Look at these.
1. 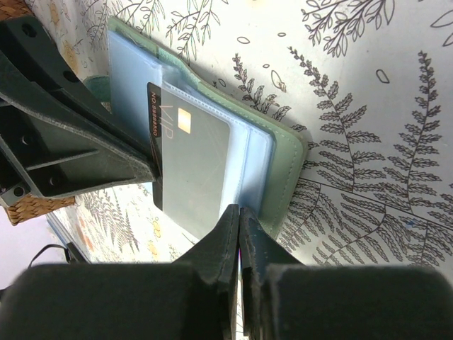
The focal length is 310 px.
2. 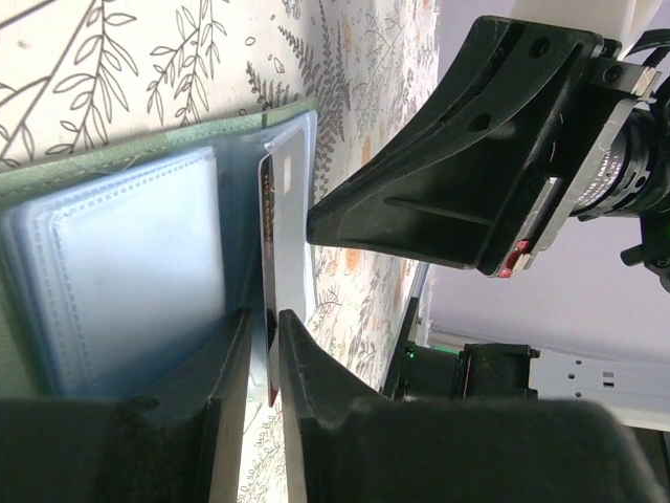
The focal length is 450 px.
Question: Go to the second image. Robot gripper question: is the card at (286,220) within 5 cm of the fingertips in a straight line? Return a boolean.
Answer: True

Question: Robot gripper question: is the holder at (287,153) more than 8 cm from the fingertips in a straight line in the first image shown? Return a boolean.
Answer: False

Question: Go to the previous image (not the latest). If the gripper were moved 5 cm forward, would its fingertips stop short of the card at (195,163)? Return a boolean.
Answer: False

